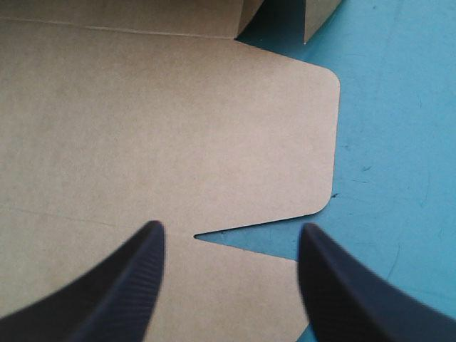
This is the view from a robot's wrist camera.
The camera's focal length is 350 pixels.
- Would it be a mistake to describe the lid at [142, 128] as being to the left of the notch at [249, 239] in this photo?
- no
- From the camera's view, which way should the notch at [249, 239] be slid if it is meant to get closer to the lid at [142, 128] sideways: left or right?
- left
